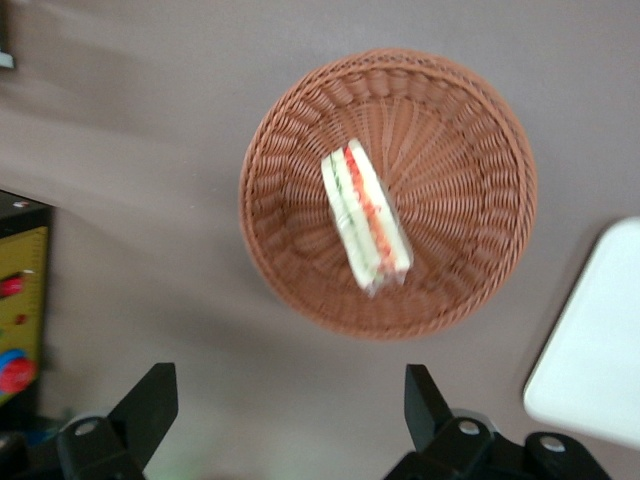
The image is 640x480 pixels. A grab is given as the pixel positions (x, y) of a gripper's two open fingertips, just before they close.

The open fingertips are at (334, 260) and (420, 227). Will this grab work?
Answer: Yes

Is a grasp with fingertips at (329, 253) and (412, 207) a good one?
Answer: Yes

